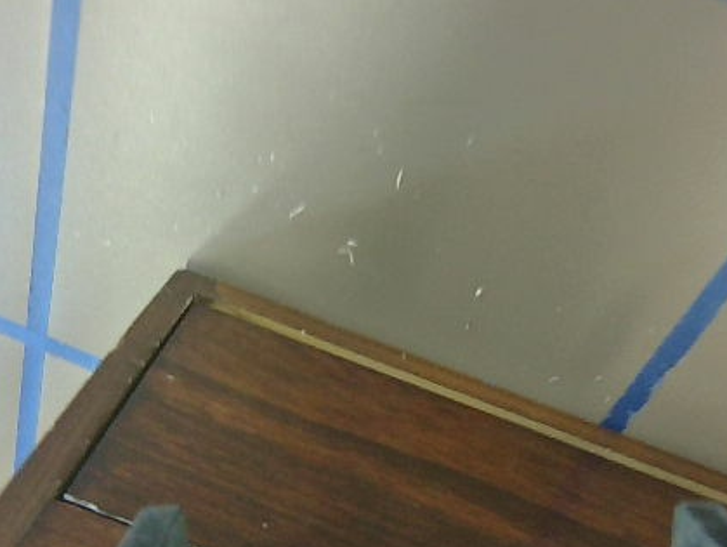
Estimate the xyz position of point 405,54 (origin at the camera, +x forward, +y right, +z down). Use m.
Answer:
(0.257, 0.013, -0.068)

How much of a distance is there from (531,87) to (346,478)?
0.448 feet

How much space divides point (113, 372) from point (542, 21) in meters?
0.17

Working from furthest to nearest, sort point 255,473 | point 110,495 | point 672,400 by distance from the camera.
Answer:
point 672,400 → point 255,473 → point 110,495

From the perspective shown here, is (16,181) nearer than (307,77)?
No

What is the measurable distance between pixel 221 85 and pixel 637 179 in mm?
140

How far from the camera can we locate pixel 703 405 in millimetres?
300

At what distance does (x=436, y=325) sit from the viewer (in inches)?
12.18

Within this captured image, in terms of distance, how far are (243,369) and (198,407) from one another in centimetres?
2.5

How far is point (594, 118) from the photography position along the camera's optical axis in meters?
0.25

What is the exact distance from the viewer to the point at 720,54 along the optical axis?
23.5cm

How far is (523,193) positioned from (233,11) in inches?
4.35

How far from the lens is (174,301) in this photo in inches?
11.89

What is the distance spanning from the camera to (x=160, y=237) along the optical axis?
0.32m

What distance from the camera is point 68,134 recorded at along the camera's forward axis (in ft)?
0.99

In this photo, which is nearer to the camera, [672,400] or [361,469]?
[361,469]

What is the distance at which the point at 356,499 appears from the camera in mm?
255

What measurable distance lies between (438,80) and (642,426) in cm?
15.6

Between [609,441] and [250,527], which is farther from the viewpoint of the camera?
[609,441]

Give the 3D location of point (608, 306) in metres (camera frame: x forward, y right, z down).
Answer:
(0.287, 0.087, 0.012)

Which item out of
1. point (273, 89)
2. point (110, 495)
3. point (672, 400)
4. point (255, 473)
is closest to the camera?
point (110, 495)

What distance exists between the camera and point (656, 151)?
0.25m

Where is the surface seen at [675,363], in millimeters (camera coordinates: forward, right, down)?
(293, 114, 33)
